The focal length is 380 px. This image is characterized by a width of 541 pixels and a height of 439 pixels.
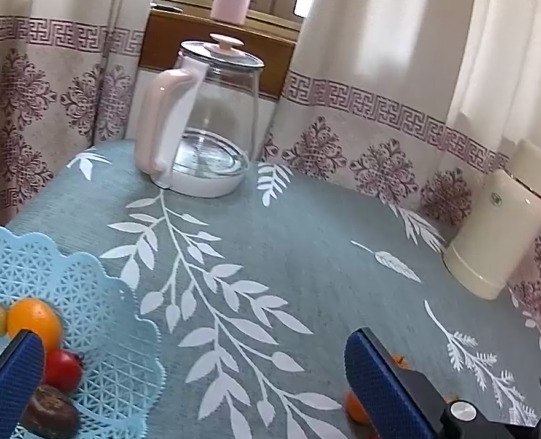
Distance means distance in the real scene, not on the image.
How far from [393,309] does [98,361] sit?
0.330m

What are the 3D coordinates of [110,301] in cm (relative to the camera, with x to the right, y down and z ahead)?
(-11.1, 5.8, 24.4)

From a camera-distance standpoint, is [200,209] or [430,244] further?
[430,244]

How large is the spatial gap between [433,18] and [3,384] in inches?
30.30

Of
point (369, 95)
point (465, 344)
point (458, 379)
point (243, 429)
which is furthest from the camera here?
point (369, 95)

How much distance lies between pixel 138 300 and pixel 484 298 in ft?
1.714

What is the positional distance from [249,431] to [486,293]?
0.473 m

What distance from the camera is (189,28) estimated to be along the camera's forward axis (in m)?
0.611

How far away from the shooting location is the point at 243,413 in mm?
251

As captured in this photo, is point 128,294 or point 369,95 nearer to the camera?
point 128,294

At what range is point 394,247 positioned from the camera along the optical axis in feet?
1.832

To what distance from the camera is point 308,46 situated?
58.7cm

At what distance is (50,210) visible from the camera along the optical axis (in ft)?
1.128

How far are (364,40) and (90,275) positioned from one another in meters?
0.607

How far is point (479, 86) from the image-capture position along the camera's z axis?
0.667 metres

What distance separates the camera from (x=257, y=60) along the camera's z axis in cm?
47.5

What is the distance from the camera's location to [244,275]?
0.386 meters

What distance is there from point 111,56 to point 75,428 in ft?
2.022

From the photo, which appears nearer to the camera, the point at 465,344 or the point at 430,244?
the point at 465,344

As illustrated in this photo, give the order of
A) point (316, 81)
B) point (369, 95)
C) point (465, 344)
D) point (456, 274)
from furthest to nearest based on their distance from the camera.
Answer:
point (369, 95) → point (316, 81) → point (456, 274) → point (465, 344)

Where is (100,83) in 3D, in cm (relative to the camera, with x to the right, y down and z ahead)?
(-30.0, -25.3, 61.1)

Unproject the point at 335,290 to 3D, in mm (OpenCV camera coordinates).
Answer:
(75, 78, 419)

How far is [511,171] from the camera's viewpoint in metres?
0.505
